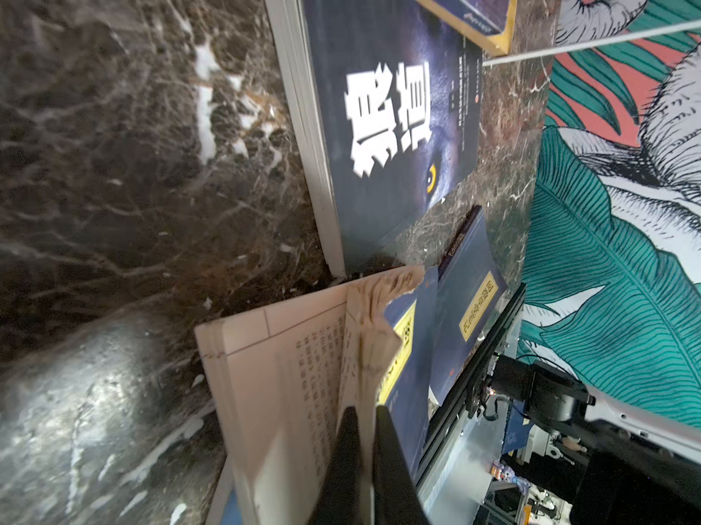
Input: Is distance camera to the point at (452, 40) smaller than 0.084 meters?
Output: nope
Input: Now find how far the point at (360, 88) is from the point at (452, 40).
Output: I get 0.120 meters.
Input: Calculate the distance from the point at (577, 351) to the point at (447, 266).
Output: They're about 0.661 meters apart.
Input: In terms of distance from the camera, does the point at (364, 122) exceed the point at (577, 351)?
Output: nope
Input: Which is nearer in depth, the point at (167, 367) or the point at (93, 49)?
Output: That's the point at (93, 49).
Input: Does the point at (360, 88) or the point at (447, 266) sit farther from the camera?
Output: My answer is the point at (447, 266).
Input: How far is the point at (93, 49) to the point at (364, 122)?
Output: I get 0.105 meters.
